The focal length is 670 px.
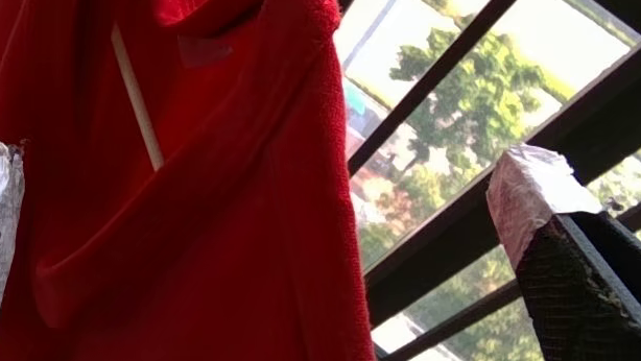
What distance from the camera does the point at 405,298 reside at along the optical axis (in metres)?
0.907

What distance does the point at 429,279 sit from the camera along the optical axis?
0.864m

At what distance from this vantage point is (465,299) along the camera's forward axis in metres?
0.881

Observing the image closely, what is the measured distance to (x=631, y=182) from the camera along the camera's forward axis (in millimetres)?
699

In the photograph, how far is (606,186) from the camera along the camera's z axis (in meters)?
0.708

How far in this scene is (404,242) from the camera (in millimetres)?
840

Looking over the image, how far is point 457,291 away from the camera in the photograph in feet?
2.890
